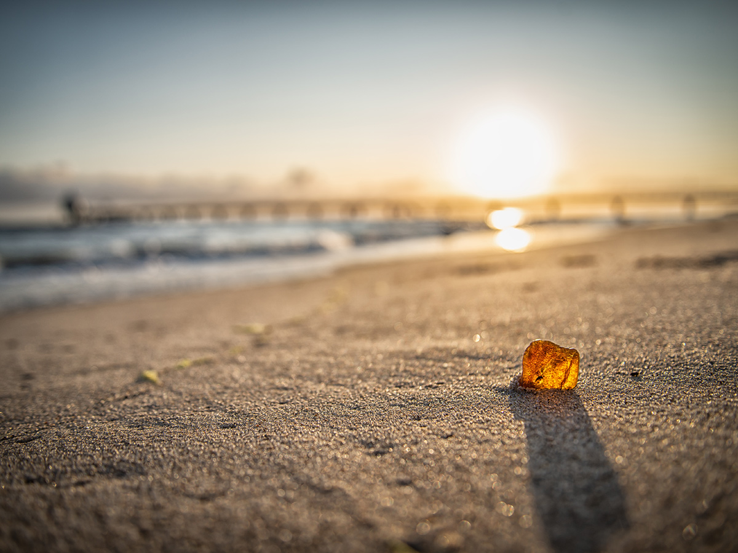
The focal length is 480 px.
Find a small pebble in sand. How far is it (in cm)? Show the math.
Location: (549, 366)
Edge pixels: (523, 365), (579, 367)
Apparent size = sqrt((579 - 523)**2 + (367 - 365)**2) = 56 px
Actual size ~ 1.9 cm
Distance = focal length * actual size / apparent size = 480 * 1.9 / 56 = 16.3 cm
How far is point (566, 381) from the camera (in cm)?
16.1
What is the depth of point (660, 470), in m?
0.116
